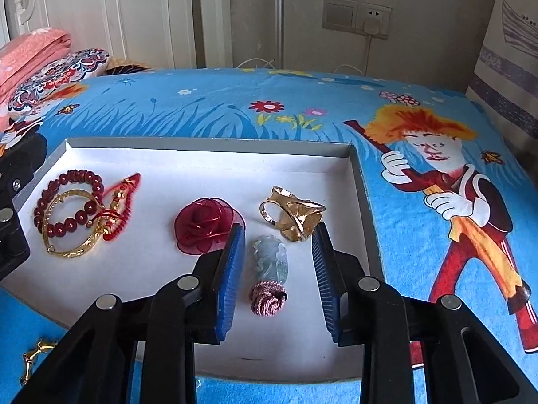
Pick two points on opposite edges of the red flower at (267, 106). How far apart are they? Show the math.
Real span ≈ 4.1 cm
Edges: (249, 106), (283, 106)
Span in pixels = 283 − 249 = 34 px
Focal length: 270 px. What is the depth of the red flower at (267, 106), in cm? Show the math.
Depth = focal length × real span ÷ span in pixels = 270 × 4.1 ÷ 34 = 32.6 cm
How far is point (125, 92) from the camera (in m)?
0.368
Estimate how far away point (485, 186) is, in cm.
22.4
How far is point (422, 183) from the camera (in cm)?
22.9
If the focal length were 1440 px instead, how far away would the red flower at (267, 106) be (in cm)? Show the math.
Depth = focal length × real span ÷ span in pixels = 1440 × 4.1 ÷ 34 = 173.6 cm
